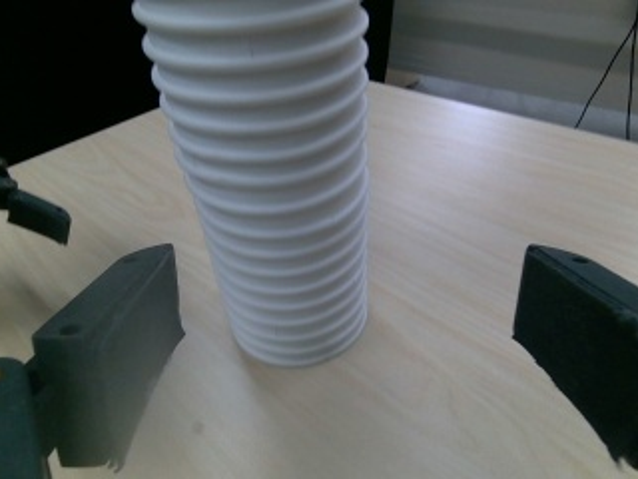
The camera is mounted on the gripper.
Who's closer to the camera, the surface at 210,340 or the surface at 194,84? the surface at 194,84
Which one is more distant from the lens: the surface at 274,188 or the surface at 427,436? the surface at 427,436
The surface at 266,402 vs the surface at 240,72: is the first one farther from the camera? yes
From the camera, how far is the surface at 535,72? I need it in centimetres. 145.9 centimeters
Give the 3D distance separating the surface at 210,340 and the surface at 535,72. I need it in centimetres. 156.0 centimeters
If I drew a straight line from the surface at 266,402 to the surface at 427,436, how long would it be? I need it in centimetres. 8.3 centimeters
